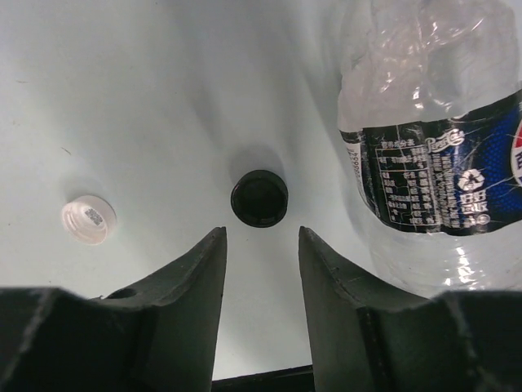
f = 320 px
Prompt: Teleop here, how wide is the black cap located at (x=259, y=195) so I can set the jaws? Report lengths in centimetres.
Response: ~3.0 centimetres

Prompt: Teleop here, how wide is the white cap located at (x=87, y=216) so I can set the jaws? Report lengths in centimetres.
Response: ~2.9 centimetres

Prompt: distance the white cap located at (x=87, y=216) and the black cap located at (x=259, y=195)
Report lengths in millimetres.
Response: ~115 millimetres

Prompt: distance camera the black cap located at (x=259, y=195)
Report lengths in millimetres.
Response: ~168 millimetres

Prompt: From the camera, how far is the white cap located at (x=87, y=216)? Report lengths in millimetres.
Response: ~201 millimetres

